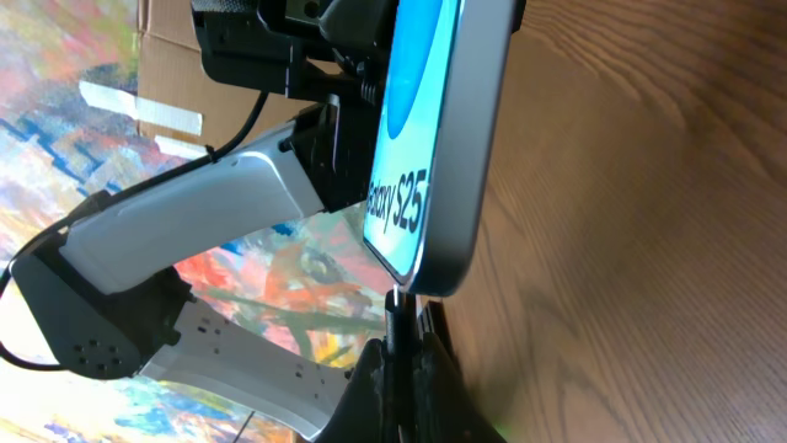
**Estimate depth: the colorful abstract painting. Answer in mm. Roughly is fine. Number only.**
1110

